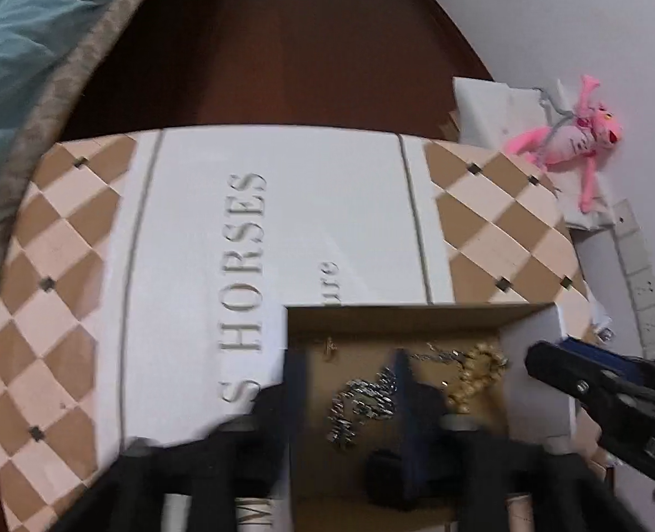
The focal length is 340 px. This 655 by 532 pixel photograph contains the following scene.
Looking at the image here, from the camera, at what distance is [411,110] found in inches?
39.01

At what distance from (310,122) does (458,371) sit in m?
0.841

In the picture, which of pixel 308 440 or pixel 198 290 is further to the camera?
pixel 198 290

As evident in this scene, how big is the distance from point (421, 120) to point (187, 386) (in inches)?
40.24

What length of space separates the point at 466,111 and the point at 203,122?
2.315 ft

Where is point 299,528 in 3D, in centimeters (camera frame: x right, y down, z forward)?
(-1.7, 13.6, 13.8)

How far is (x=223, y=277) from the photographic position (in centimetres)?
23.7

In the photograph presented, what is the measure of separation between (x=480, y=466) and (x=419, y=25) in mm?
1690

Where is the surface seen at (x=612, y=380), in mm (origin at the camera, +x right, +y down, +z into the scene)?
(115, 46, 96)

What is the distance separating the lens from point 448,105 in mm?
1038

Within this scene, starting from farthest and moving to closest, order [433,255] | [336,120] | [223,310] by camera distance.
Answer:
[336,120] > [433,255] > [223,310]

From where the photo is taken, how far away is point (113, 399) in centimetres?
19.2

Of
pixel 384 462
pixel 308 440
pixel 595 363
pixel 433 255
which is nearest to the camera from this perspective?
pixel 595 363

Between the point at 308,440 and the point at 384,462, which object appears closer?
the point at 384,462

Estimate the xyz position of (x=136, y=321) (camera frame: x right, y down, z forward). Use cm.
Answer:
(-13.7, 3.9, 21.6)

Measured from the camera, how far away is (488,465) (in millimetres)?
61

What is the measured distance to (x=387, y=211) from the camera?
27.8 cm

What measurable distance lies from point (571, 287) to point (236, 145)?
1.150 ft

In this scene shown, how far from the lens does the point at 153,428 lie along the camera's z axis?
190mm

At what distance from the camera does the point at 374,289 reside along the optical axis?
0.251 metres

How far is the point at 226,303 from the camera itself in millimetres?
231

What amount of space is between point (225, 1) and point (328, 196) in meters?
1.485

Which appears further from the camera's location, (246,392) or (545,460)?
(246,392)
